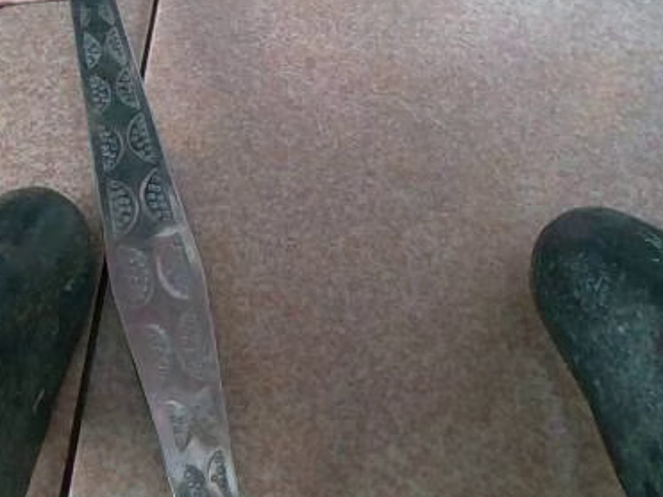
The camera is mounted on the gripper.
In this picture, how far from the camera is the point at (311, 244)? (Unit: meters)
0.110 m
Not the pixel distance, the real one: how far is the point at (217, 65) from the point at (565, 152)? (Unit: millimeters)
64 mm
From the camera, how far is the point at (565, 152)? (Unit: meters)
0.130 m
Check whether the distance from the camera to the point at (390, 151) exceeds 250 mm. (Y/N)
N
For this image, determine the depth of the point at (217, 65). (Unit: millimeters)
125 mm
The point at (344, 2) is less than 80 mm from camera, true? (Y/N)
N
